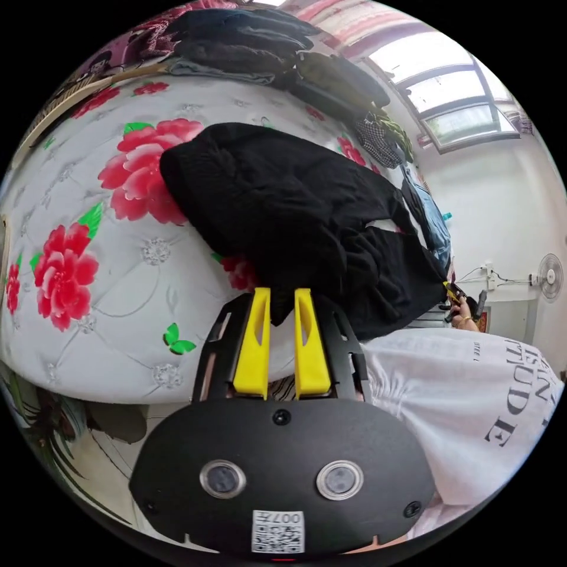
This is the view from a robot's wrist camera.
The surface at (x=161, y=295) or the surface at (x=374, y=186): which one is nearer the camera? -> The surface at (x=161, y=295) is in front.
Along the viewing direction, how far away is the surface at (x=316, y=163)? -> The camera is 32.4 centimeters from the surface at (x=316, y=163).
the surface at (x=186, y=378) or the surface at (x=318, y=191) nearer to camera -> The nearer one is the surface at (x=186, y=378).
I'd like the distance from the camera to the surface at (x=192, y=315). -> It's 18.9 centimeters away.
